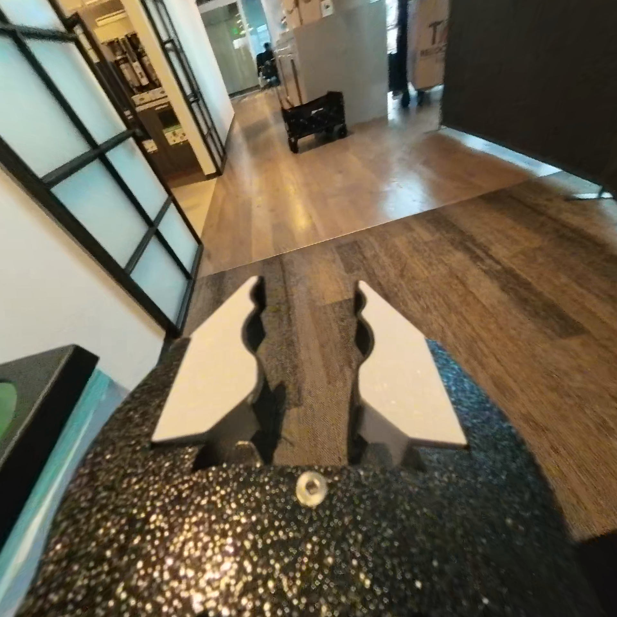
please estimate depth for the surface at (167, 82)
108.9 in.
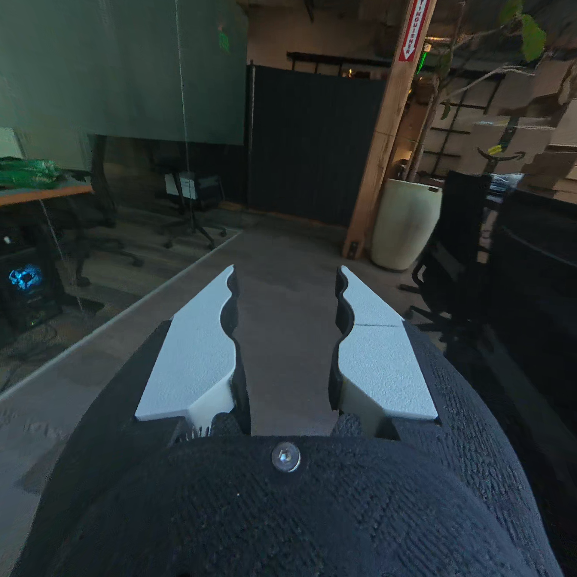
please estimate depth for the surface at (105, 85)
42.2 in.
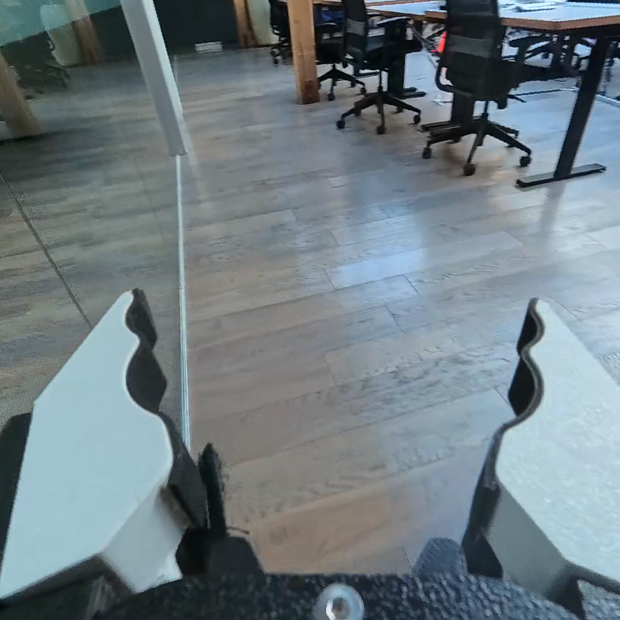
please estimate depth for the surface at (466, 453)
41.1 in.
